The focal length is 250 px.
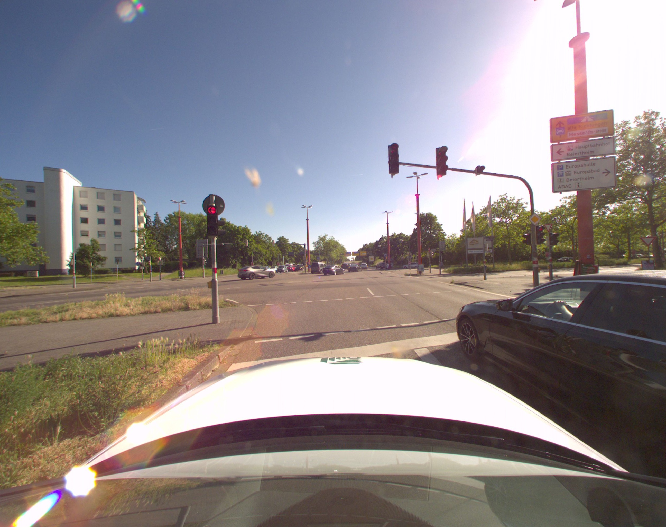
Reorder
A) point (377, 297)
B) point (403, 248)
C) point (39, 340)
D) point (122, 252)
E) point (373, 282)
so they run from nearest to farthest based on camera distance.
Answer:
1. point (39, 340)
2. point (377, 297)
3. point (373, 282)
4. point (122, 252)
5. point (403, 248)

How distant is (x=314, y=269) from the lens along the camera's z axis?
39834mm

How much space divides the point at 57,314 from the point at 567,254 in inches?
4074

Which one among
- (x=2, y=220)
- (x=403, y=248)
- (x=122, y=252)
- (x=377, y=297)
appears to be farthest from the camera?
(x=403, y=248)

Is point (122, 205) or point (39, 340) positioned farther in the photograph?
point (122, 205)

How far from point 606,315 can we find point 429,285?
14.7 meters

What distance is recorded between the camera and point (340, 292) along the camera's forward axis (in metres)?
13.6

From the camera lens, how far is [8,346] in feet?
17.7

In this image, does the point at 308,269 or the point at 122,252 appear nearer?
the point at 308,269

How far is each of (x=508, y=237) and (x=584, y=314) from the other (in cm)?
4150

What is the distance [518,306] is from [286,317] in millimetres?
5843

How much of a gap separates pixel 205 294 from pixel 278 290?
17.4 ft

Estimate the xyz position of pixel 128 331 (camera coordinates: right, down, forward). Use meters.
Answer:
(-5.29, 1.73, 6.30)

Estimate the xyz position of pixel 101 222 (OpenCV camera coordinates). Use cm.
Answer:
(-5521, -918, 5818)

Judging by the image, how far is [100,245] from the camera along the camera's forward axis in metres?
54.0

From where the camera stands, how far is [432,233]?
207 feet

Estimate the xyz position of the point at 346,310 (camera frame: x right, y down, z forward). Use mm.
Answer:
(294, 1604, 8293)

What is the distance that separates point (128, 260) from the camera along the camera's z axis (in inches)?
2216

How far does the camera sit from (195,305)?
31.0ft

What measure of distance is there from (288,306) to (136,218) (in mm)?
68939

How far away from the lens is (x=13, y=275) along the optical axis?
44.4 m

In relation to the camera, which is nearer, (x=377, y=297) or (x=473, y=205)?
(x=377, y=297)

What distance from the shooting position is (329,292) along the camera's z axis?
1357 cm
